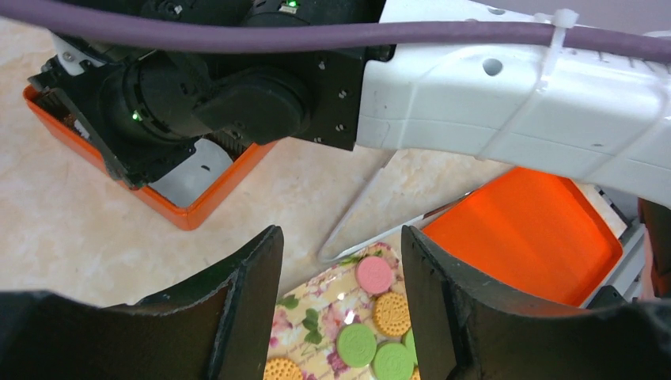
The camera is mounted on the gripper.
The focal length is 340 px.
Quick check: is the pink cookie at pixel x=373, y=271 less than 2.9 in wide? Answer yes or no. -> Yes
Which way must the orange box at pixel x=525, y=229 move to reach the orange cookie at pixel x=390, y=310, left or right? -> left
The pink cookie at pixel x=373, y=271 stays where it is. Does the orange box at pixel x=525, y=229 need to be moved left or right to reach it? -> left
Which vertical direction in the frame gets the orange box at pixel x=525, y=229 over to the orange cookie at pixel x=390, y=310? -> down
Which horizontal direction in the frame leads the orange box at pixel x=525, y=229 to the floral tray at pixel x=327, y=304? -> left
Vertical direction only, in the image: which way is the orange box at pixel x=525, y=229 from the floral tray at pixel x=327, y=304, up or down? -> up
